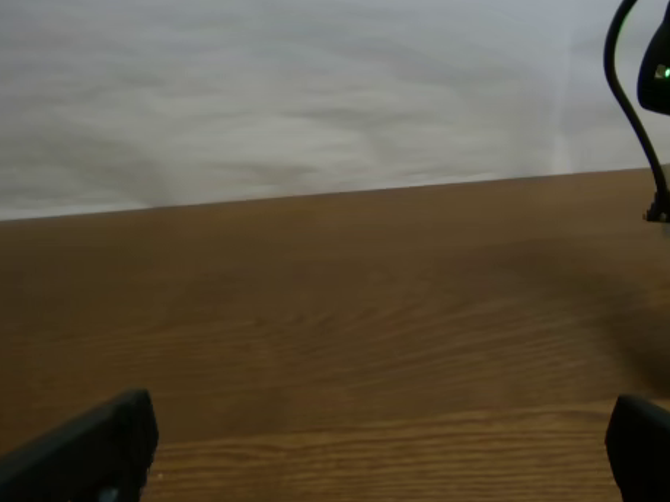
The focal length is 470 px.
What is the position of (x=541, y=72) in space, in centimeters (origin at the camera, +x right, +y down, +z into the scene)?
(25.4, -22.1, 55.8)

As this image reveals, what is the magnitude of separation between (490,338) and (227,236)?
322mm

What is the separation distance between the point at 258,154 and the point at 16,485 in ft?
1.84

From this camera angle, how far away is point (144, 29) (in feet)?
1.73

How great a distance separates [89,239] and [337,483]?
441 mm

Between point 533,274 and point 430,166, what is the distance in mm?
244

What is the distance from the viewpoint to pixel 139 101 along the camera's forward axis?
56.4 centimetres

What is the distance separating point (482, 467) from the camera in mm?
267

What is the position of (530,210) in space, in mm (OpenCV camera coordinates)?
(232, -48, 541)

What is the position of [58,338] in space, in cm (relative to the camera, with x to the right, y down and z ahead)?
(-23.0, 7.3, 41.5)

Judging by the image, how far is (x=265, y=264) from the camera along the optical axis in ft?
1.61

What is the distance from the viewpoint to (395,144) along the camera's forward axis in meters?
0.61

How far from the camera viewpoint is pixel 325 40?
542mm

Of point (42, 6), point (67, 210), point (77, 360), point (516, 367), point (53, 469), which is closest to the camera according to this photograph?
point (53, 469)

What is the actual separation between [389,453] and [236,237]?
1.089ft

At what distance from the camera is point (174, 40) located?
0.53 m

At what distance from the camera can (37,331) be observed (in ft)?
1.40

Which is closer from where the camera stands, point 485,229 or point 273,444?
point 273,444

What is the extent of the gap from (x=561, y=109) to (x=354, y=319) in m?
0.41

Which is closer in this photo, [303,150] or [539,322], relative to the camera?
[539,322]

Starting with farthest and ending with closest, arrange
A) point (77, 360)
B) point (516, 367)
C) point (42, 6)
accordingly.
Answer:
point (42, 6) → point (77, 360) → point (516, 367)

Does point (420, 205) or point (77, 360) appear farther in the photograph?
point (420, 205)

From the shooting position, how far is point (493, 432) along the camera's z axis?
0.29 meters
